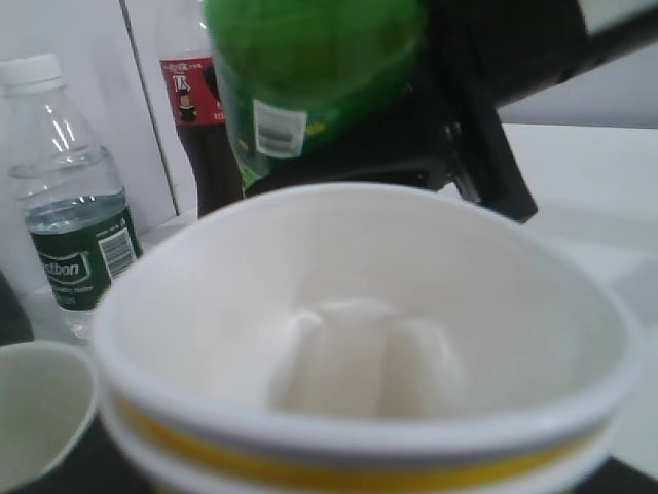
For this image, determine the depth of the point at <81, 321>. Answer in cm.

32.0cm

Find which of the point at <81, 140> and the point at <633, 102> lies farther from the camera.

the point at <633, 102>

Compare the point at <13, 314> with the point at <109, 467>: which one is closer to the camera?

the point at <109, 467>

